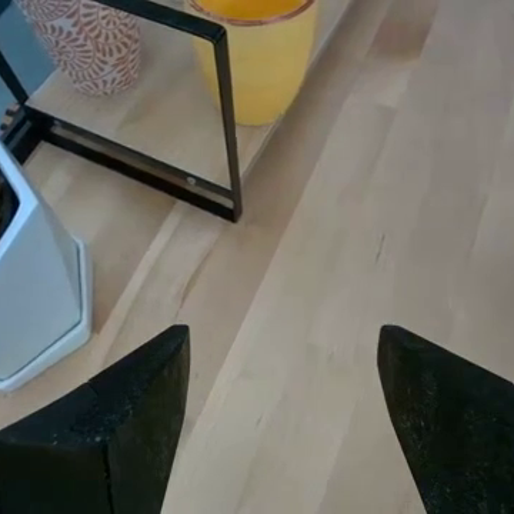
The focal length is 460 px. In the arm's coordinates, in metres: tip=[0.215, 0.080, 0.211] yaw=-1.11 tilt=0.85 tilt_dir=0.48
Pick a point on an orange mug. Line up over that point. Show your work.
Orange mug: at (254, 54)
Going straight down, the gripper lands at: (263, 450)
Offset right in the picture ≈ -0.002 m
Offset up in the picture ≈ 0.216 m
Picture right, in the arm's axes = (cos(yaw), sin(yaw)) = (cos(-1.11), sin(-1.11)) = (0.445, -0.896)
Picture up, in the arm's axes = (-sin(yaw), cos(yaw)) = (0.896, 0.445)
Move = offset right * picture right + offset up * picture up = -0.002 * (0.445, -0.896) + 0.216 * (0.896, 0.445) = (0.193, 0.098) m
Goal = tip + move = (0.215, 0.080) + (0.193, 0.098) = (0.408, 0.178) m
Distance to move = sqrt(0.193^2 + 0.098^2) = 0.216 m
Lined up to begin with (within 0.02 m)? 0.216 >= 0.02, so no
